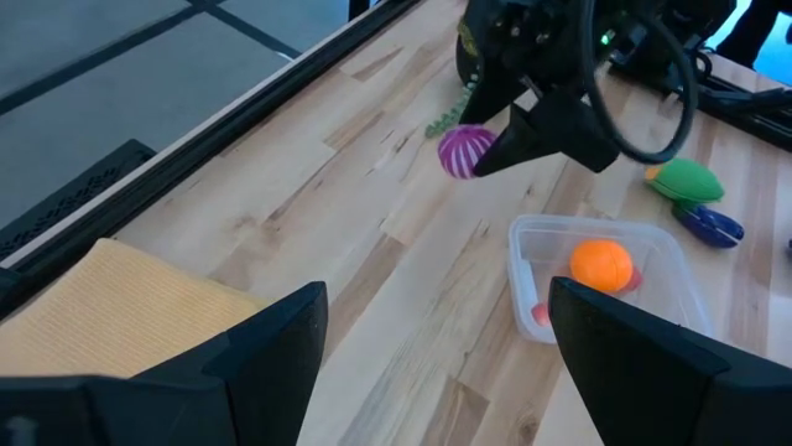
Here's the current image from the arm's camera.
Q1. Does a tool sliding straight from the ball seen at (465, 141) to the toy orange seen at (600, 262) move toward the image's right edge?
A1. yes

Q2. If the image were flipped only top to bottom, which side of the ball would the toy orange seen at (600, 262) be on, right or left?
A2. right

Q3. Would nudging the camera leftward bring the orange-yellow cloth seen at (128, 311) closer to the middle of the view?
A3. yes

